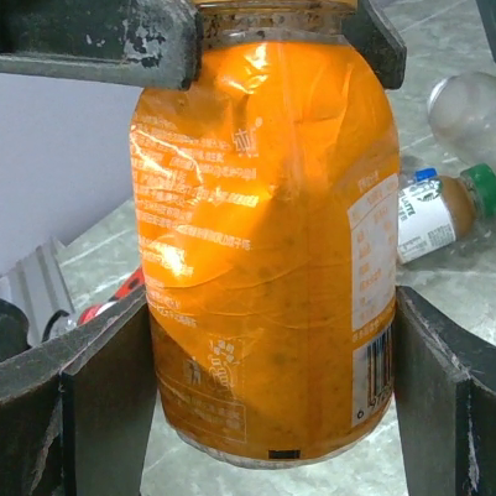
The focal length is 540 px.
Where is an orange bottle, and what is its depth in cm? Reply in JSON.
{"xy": [265, 149], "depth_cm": 9.5}
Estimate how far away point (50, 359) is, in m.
0.091
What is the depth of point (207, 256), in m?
0.102
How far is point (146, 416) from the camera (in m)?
0.123
